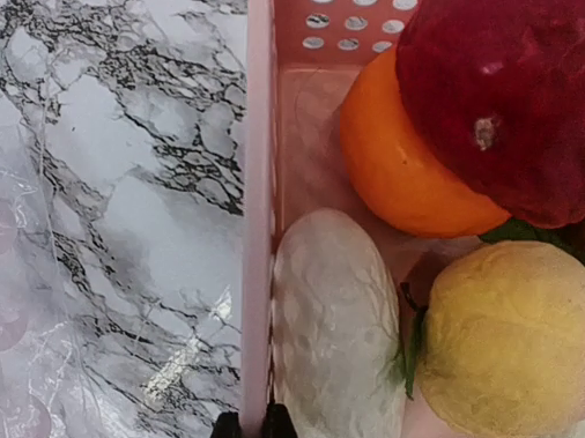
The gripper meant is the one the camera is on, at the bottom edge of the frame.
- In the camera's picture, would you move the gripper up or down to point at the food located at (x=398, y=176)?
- up
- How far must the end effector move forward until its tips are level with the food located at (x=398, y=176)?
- approximately 1.4 inches
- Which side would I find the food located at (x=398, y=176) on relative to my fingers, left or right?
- right
